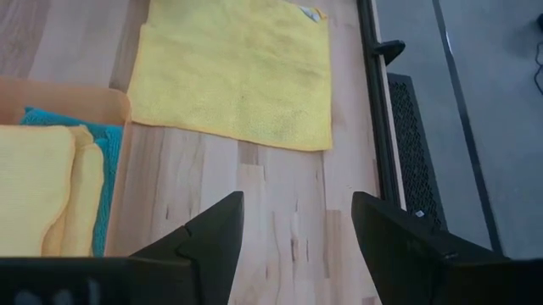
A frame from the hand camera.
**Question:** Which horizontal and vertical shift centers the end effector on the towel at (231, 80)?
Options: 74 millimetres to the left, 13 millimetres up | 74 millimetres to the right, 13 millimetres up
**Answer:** 74 millimetres to the left, 13 millimetres up

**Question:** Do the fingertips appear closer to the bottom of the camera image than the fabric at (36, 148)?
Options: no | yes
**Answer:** yes

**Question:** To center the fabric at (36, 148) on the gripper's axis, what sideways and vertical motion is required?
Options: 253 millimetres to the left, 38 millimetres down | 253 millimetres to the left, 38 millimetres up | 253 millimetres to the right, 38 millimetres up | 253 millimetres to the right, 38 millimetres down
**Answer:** 253 millimetres to the left, 38 millimetres down

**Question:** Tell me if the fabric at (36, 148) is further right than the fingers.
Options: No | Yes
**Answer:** No

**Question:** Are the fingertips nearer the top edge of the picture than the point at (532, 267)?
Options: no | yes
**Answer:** yes

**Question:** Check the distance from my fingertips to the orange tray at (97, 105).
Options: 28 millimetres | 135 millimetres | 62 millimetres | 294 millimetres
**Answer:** 294 millimetres

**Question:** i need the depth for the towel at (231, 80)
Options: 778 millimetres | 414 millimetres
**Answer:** 414 millimetres

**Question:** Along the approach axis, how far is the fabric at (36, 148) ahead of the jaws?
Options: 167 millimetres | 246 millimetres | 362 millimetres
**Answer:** 167 millimetres

